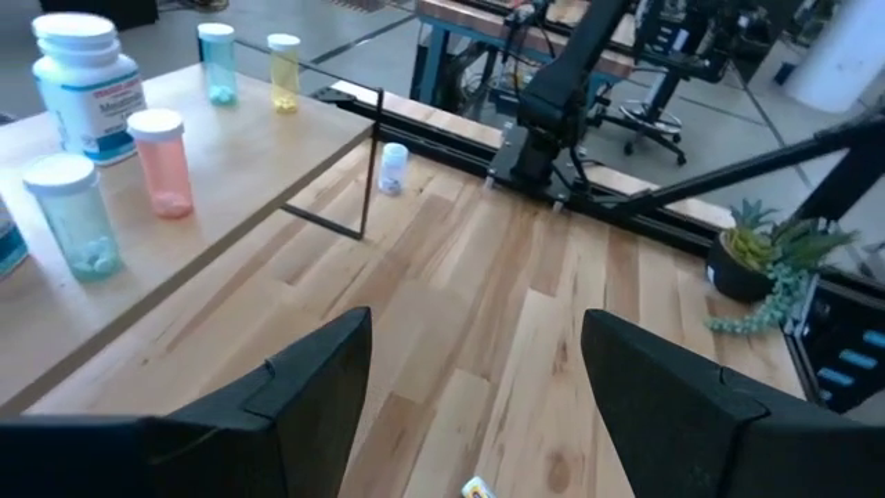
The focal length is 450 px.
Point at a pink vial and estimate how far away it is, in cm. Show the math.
Position in the image: (163, 163)
Edges: (153, 108), (166, 219)
Span in the image = sqrt((166 - 153)^2 + (219 - 108)^2) = 112 px
Actual span ≈ 6.6 cm
Depth = focal length * actual span / span in the image = 450 * 6.6 / 112 = 26.5 cm
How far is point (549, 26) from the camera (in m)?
1.57
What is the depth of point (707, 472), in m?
0.07
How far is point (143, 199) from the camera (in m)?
0.29
